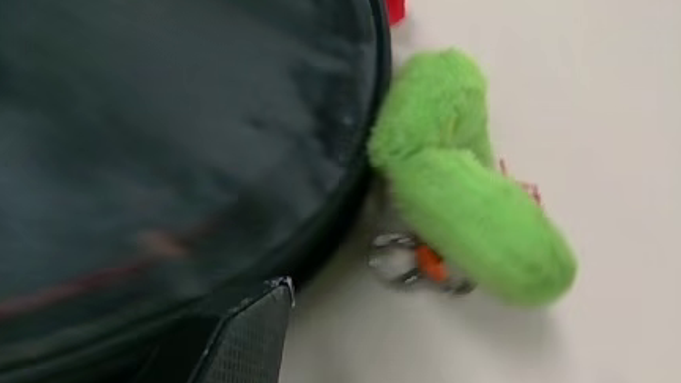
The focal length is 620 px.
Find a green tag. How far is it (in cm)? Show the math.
Position in the image: (464, 188)
Edges: (400, 66), (520, 304)
Size in pixels = sqrt((520 - 400)**2 + (304 - 66)**2) = 267 px
True size ~ 6.9 cm
Depth = focal length * true size / size in pixels = 620 * 6.9 / 267 = 16.0 cm
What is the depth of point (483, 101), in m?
0.165
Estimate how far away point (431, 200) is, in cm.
15.0
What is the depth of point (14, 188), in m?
0.114
